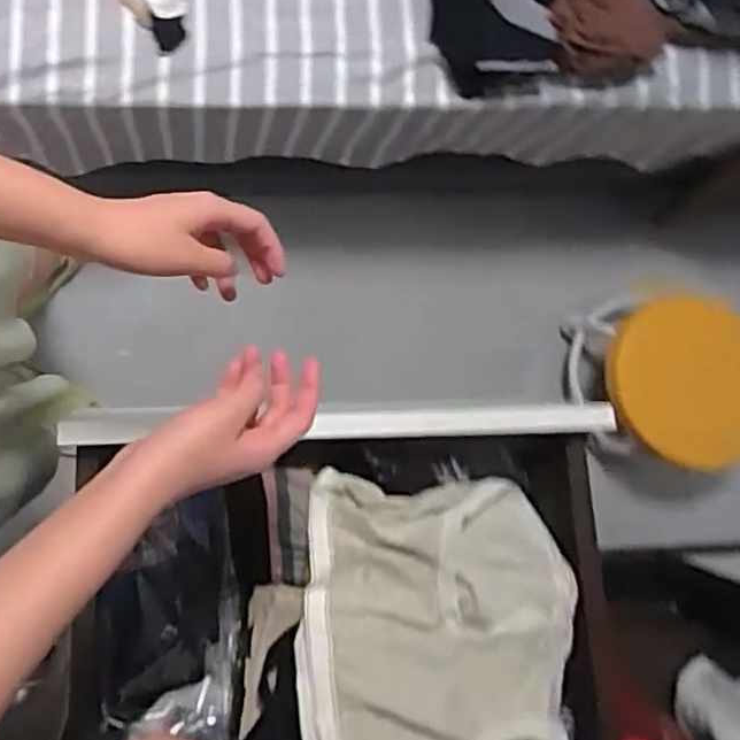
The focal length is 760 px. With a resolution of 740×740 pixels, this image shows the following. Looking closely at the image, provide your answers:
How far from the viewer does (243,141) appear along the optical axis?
38.22 inches

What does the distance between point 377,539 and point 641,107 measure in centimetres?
66.8

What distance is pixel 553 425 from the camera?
723mm

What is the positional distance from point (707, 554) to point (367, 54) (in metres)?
1.043

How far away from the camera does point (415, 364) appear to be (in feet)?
4.545

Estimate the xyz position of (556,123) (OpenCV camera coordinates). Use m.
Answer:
(0.241, -0.330, 1.011)

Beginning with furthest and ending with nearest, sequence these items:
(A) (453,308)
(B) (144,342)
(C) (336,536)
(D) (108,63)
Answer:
(A) (453,308) → (B) (144,342) → (D) (108,63) → (C) (336,536)

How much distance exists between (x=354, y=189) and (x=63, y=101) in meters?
0.538

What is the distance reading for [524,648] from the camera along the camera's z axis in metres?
0.736

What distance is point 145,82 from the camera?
0.831 meters

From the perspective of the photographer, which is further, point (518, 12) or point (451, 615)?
point (518, 12)

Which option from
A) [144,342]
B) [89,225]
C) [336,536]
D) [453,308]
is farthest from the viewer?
[453,308]

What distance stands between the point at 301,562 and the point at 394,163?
62.3 centimetres

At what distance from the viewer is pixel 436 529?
0.708 meters

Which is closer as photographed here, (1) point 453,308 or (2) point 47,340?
(2) point 47,340

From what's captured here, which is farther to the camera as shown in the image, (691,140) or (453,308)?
(453,308)

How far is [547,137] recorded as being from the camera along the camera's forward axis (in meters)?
1.080

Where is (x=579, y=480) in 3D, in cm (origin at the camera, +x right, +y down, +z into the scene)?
(35.4, 17.2, 154.2)

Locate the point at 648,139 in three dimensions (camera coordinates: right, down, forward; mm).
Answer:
(401, -348, 1159)

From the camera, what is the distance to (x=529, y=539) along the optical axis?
0.760 m

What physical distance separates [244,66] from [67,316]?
0.589 meters

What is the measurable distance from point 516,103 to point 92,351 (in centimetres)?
77.1

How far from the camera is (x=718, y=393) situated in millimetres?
1317
